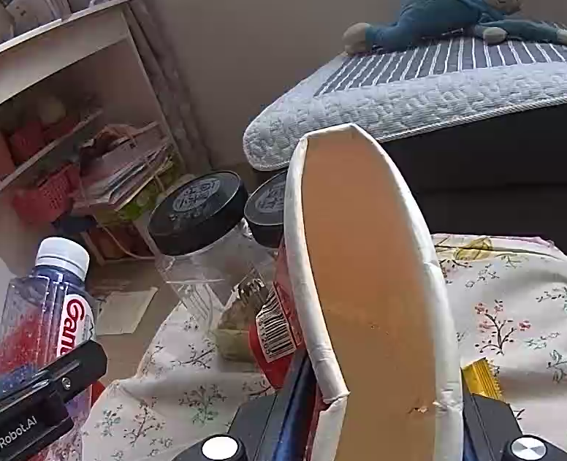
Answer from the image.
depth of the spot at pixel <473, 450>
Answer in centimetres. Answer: Around 7 centimetres
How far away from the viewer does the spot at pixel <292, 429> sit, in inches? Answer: Around 3 inches
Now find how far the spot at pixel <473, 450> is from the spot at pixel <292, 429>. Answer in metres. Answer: Around 0.04 metres
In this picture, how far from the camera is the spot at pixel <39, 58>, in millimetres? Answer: Around 922 millimetres
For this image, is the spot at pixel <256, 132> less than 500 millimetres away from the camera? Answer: No
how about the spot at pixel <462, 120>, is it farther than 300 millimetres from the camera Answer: Yes
